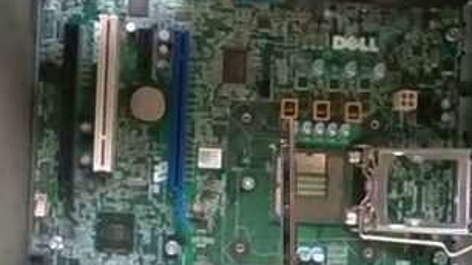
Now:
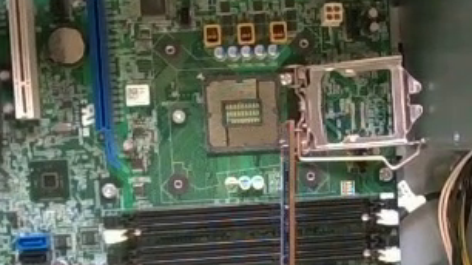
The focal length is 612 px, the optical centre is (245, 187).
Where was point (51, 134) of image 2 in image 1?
[122, 187]
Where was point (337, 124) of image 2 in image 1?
[398, 204]
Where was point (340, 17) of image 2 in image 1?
[413, 104]
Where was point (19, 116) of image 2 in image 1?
[96, 168]
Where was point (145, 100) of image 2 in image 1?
[217, 164]
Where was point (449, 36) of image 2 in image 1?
out of view
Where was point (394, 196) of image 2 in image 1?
out of view
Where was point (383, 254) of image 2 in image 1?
out of view
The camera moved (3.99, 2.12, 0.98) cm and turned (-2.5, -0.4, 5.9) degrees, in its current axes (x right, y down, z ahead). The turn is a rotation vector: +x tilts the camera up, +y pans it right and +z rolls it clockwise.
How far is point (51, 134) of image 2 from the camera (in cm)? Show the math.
Same point in image 1: (122, 187)
Lens distortion: small
With the camera's turn undone = (122, 187) rotated by (2.5, 0.4, -5.9) degrees = (126, 173)
Disparity in x = 126 − 51 = 75 px
Pixels from centre = 126 − 245 = -119 px
Depth = (focal length × move right − pixels from centre × move ahead) ÷ disparity = (612 × 3.99 − (-119) × 0.98) ÷ 75 = (2441.88 − (-116.62)) ÷ 75 = 2558.5 ÷ 75 = 34.1 cm
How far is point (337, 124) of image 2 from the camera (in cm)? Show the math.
Same point in image 1: (398, 204)
Lens distortion: small
With the camera's turn undone = (398, 204) rotated by (2.5, 0.4, -5.9) degrees = (402, 161)
Disparity in x = 402 − 337 = 65 px
Pixels from centre = 402 − 245 = 157 px
Depth = (focal length × move right − pixels from centre × move ahead) ÷ disparity = (612 × 3.99 − 157 × 0.98) ÷ 65 = (2441.88 − 153.86) ÷ 65 = 2288.02 ÷ 65 = 35.2 cm
